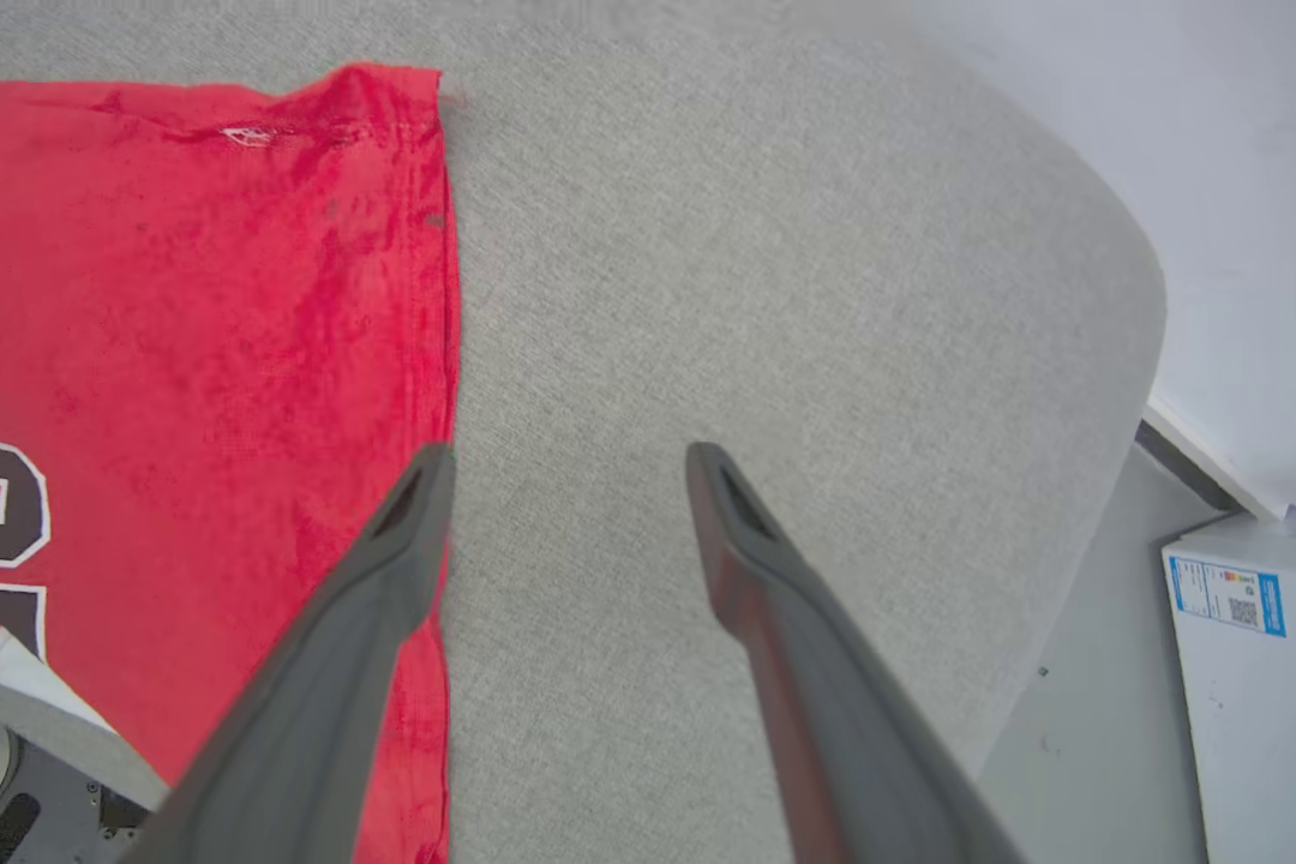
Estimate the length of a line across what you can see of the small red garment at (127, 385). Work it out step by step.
Actual size ~ 25.4 cm
Edges: (127, 84), (127, 739)
Size in the image = 739 - 84 = 655 px
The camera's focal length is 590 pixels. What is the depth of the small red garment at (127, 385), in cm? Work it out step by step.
Distance from the camera = focal length * actual size / size in the image = 590 * 25.4 / 655 = 22.9 cm
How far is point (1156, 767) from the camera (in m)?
0.736
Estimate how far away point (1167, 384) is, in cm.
61.1
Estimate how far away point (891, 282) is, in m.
0.276
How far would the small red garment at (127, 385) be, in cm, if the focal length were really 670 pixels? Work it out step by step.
Distance from the camera = focal length * actual size / size in the image = 670 * 25.4 / 655 = 26.0 cm
